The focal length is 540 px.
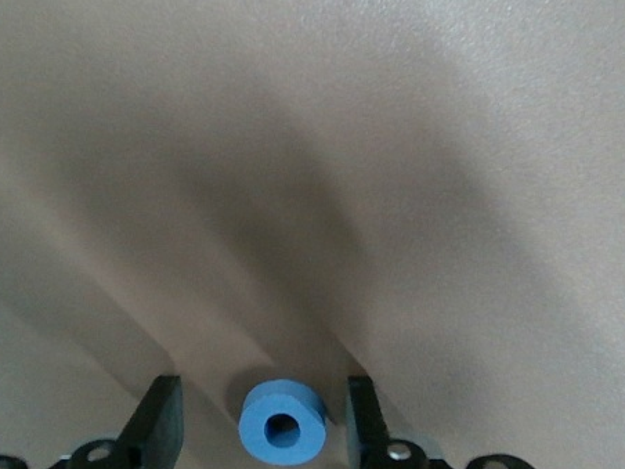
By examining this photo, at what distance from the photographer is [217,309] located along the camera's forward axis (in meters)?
0.151

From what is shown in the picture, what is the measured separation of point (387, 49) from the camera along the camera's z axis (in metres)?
0.125

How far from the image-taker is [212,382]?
159 millimetres

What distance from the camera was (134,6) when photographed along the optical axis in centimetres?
12.4

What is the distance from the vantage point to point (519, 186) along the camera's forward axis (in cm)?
13.5

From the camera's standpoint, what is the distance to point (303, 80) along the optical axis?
0.129 metres

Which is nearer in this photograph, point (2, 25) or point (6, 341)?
point (2, 25)

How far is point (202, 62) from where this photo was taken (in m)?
0.128

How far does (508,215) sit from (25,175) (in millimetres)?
127

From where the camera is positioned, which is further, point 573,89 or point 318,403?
point 318,403

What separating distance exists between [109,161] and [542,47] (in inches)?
4.35

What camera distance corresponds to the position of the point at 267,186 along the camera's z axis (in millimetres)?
138

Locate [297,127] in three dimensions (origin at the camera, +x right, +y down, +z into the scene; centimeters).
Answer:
(-0.4, -2.7, 13.3)

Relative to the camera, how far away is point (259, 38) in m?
0.126

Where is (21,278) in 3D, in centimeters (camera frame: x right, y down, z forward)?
(-8.3, 1.3, 15.0)

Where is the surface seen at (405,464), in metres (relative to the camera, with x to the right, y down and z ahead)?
(0.019, 0.047, 0.114)

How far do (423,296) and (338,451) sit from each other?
0.057 m

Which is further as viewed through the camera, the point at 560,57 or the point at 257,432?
the point at 257,432

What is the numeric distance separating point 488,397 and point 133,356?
0.338 ft

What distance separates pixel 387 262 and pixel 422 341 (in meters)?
0.026

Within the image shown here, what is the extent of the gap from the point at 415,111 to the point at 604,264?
0.064m
